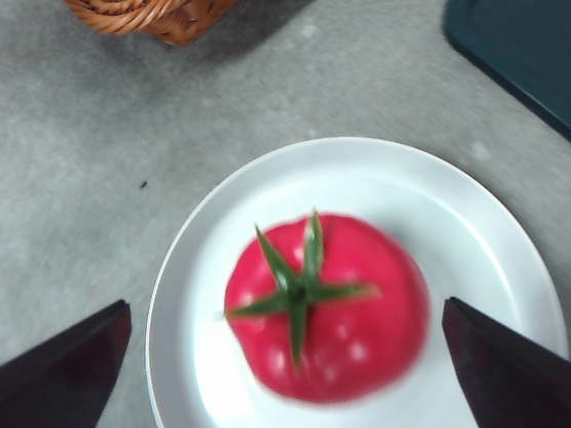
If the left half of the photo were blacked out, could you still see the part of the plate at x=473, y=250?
Yes.
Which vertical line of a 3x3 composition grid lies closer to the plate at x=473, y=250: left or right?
Right.
